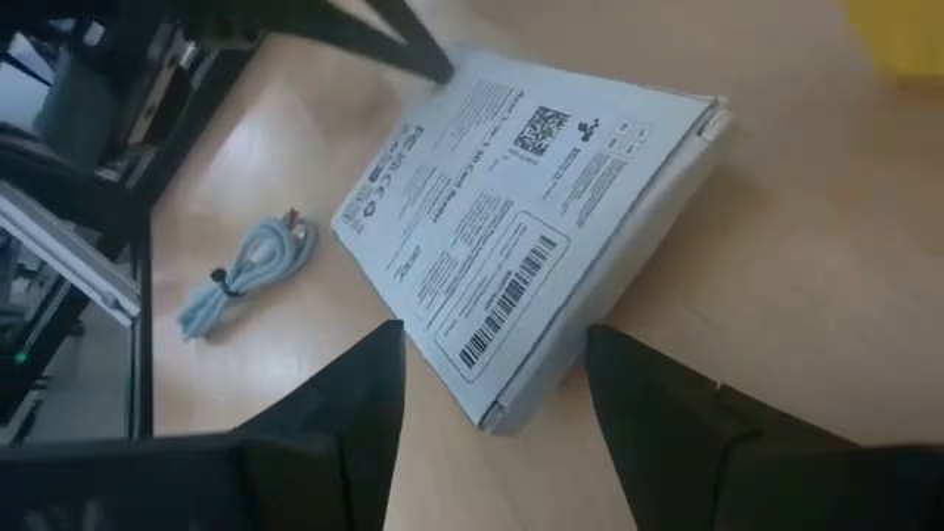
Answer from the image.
Tell me the sideways offset of the yellow bin at pixel (900, 24) relative to the end effector. In centimeters, please.
right 6.2 cm
In the wrist-mounted camera's picture, how far above or below the tool's aim does the yellow bin at pixel (900, 24) appear? In centimeters, please.
up 6.6 cm
